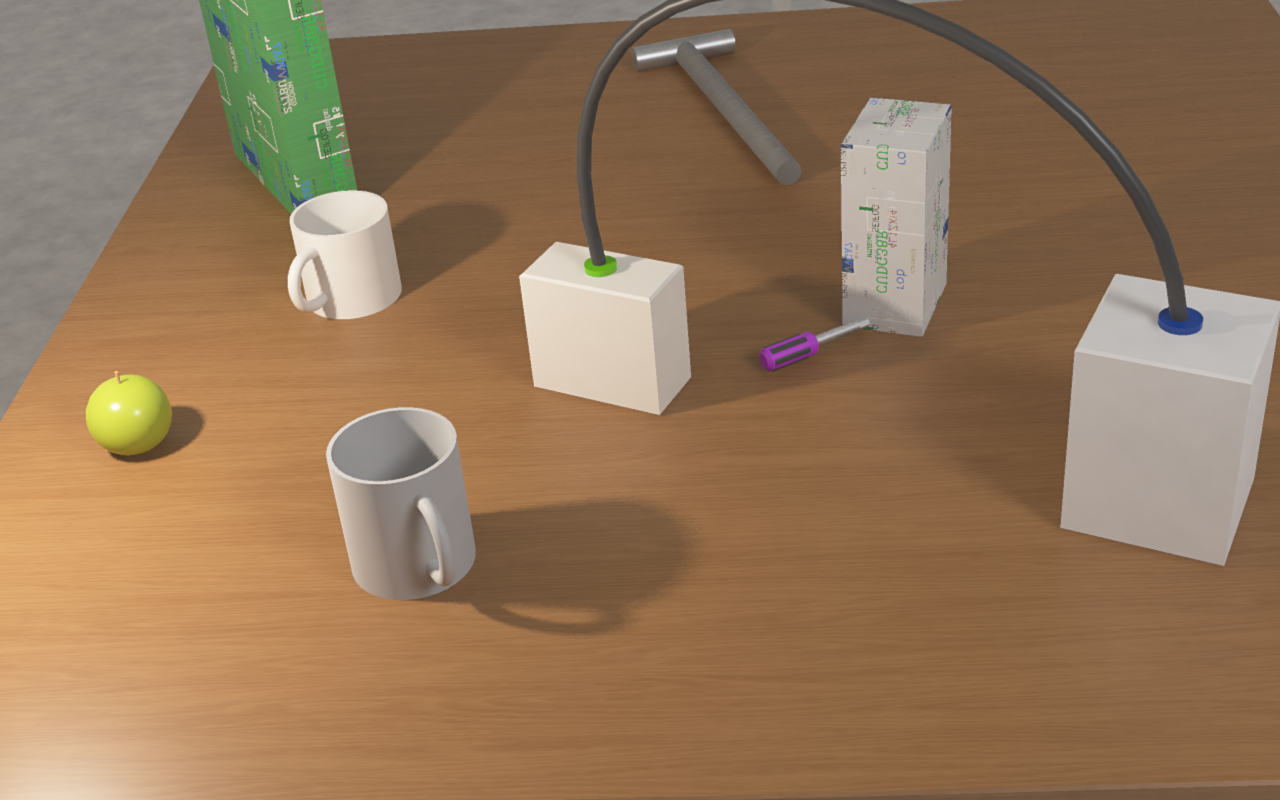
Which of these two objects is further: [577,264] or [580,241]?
[580,241]

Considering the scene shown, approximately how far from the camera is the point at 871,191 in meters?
1.289

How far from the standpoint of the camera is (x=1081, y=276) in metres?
1.404

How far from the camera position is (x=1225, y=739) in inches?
38.28

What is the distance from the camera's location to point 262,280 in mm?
1505

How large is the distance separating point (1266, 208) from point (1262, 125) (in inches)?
6.57

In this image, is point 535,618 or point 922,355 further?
point 922,355

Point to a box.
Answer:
[895,214]

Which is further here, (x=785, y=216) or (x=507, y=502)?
(x=785, y=216)

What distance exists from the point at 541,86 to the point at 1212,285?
29.75 inches

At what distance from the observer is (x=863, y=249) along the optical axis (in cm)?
132.0

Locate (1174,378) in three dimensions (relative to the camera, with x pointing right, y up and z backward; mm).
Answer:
(327, 13, -1035)

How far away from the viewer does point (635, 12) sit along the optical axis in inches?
142.94

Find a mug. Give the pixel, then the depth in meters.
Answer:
[346, 259], 1.407 meters

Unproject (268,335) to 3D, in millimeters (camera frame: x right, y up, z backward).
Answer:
(-313, 54, -1426)

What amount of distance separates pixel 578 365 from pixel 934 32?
1.313ft

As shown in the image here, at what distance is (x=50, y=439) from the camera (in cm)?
132.1

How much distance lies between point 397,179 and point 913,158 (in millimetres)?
589

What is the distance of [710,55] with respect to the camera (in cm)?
182.5
